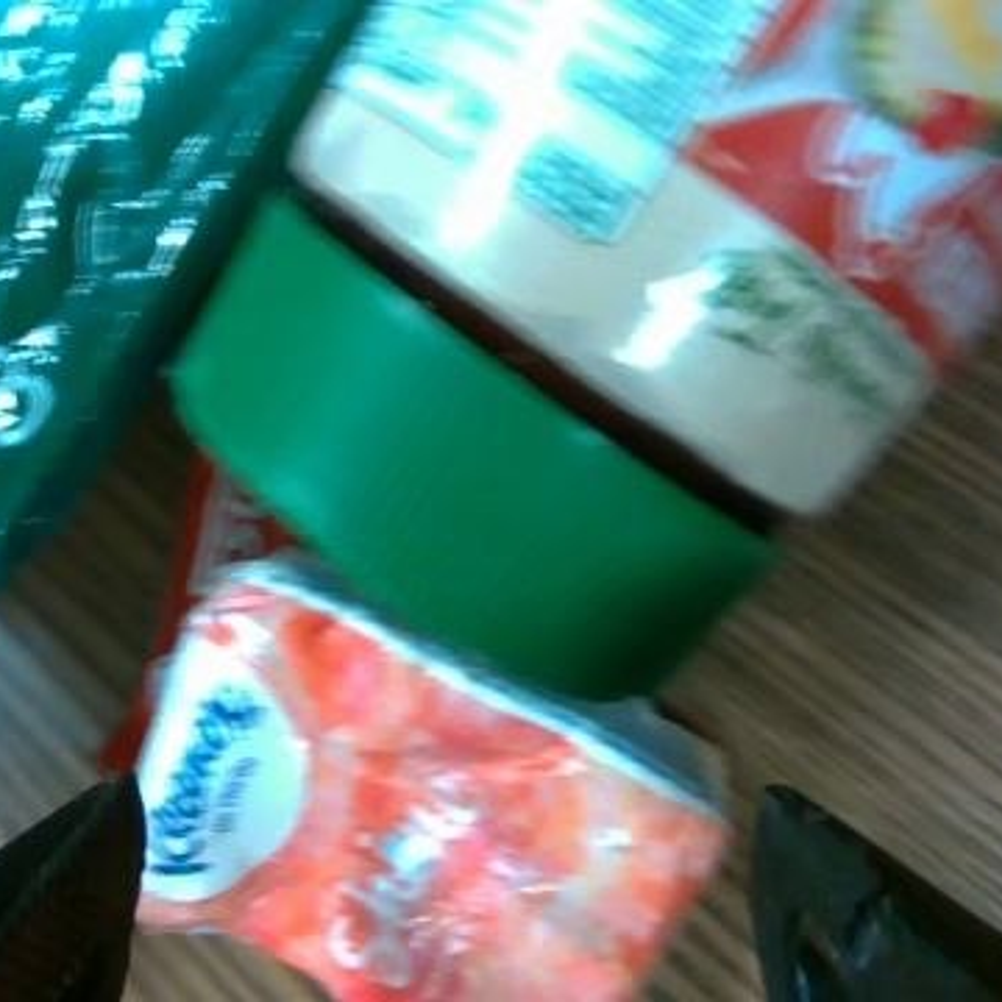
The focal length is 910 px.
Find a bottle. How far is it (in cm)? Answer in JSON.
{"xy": [680, 218], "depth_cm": 6.8}
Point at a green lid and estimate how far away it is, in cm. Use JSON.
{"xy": [513, 538], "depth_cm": 7.6}
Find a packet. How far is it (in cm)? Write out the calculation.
Position in the image: (443, 830)
Edge pixels: (157, 718), (674, 925)
Size in the image = sqrt((674 - 157)^2 + (925 - 718)^2) = 557 px
True size: about 7.2 cm
Depth = focal length * true size / size in the image = 910 * 7.2 / 557 = 11.8 cm
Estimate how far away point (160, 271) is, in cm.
11.2
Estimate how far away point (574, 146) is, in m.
0.068
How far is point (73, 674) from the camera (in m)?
0.173
